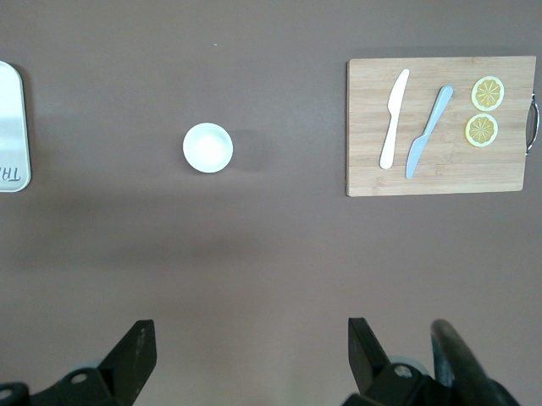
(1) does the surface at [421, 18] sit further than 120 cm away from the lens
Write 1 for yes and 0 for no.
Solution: 0
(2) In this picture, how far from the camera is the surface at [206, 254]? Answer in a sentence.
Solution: Seen from the camera, the surface at [206, 254] lies at a depth of 61 cm.
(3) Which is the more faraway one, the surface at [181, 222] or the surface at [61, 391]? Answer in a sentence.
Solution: Comparing how far the surface at [181, 222] and the surface at [61, 391] are from the camera, the farther is the surface at [181, 222].
